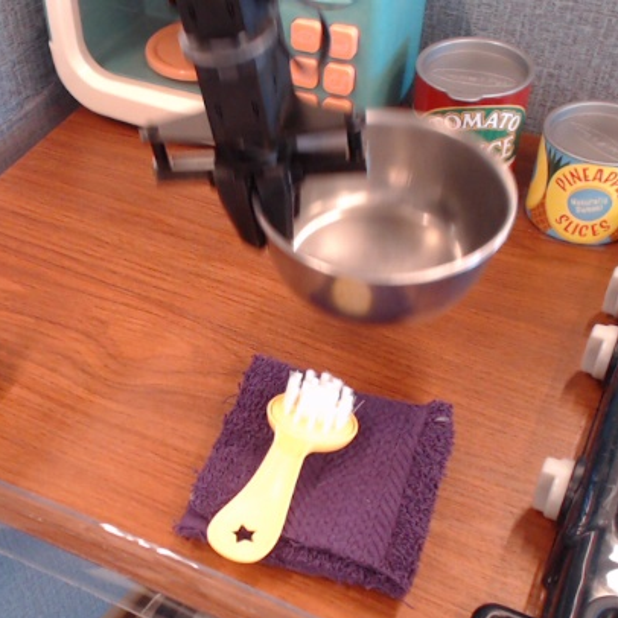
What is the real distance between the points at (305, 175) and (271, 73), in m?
0.050
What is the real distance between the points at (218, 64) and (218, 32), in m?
0.012
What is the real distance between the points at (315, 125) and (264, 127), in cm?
2.2
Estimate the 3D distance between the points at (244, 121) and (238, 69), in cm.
2.5
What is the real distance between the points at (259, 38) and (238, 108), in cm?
3.5
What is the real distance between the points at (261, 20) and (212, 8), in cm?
2.4
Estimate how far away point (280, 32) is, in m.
0.406
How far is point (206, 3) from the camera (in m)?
0.359
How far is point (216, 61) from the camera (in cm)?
36.7
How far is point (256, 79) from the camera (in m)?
0.380
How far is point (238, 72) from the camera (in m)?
0.379
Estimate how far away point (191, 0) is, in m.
0.359
